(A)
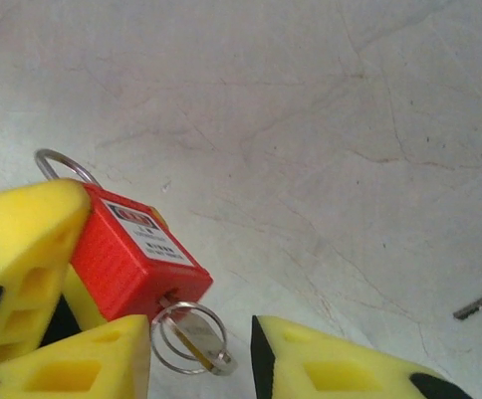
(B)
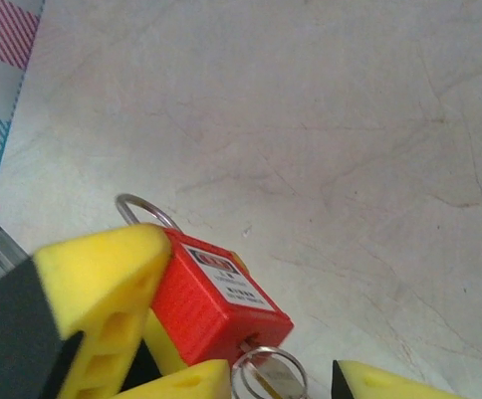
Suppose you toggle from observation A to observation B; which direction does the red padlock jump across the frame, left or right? right
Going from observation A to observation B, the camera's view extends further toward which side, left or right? left
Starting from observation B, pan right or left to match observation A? right
